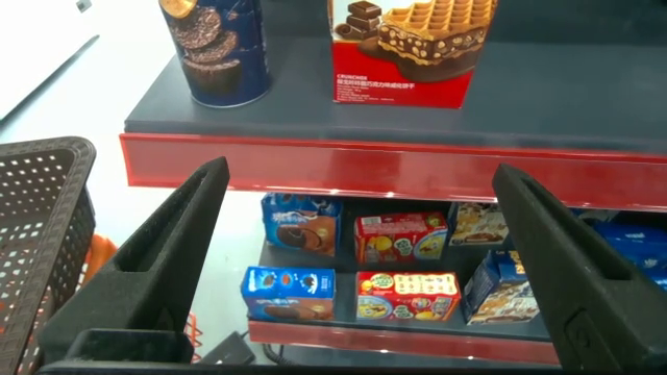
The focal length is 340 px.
Need depth of the surface at (285, 335) from the camera.
1) 35.9 cm 2) 139.8 cm 3) 56.4 cm 4) 88.8 cm
=> 3
What depth would a depth sensor at the camera report for the surface at (350, 122)?
1) 24.8 cm 2) 48.9 cm
=> 1
Estimate the camera's range to the surface at (132, 305).
1) 3.9 cm 2) 6.9 cm 3) 12.1 cm 4) 2.2 cm
=> 2
Out of the surface at (380, 148) and the surface at (78, 56), which one is the farther away?
1) the surface at (380, 148) 2) the surface at (78, 56)
=> 2
Can you tell how far the surface at (592, 280) is from the camera?
1) 24.4 cm 2) 4.3 cm 3) 13.7 cm 4) 7.7 cm
=> 4
